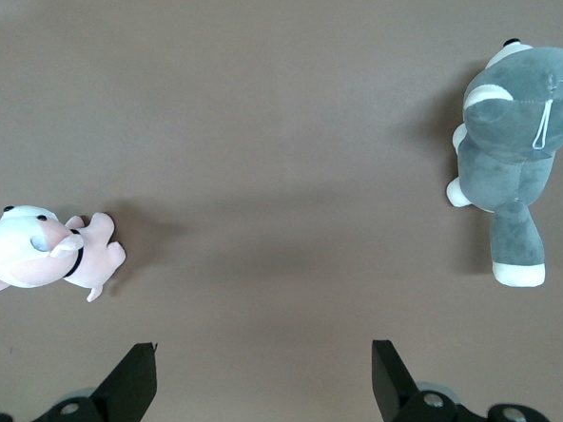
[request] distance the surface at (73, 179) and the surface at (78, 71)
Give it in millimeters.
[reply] About 174 millimeters apart.
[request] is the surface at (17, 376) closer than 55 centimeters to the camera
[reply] no
